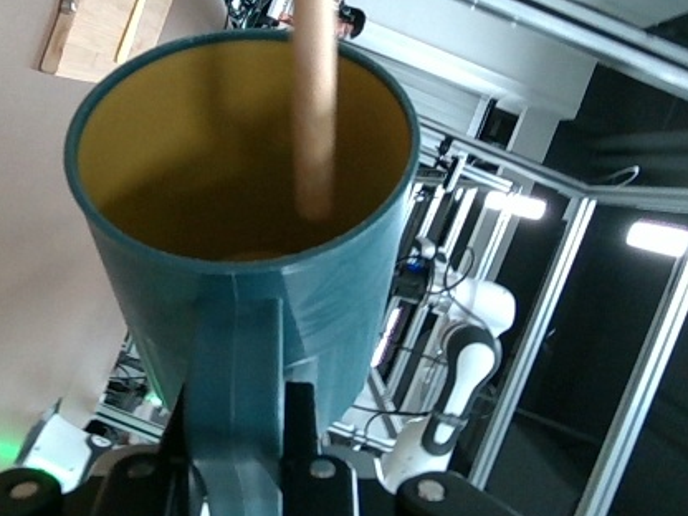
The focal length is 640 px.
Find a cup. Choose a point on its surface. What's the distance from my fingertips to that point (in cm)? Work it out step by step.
Where the fingertips would meet: pixel (246, 416), depth: about 16.4 cm
Cup: pixel (245, 298), depth: about 12.5 cm
Ahead = object depth - fingertip depth = 12.5 - 16.4 = -3.9 cm
Right of the fingertips: about 0.2 cm
Down from the fingertips: about -3.8 cm
Total distance = sqrt(ahead^2 + right^2 + down^2) = sqrt((-3.9)^2 + 0.2^2 + (-3.8)^2) = 5.4 cm
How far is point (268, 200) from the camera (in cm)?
20.8
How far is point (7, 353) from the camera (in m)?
0.877
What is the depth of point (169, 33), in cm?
103.9
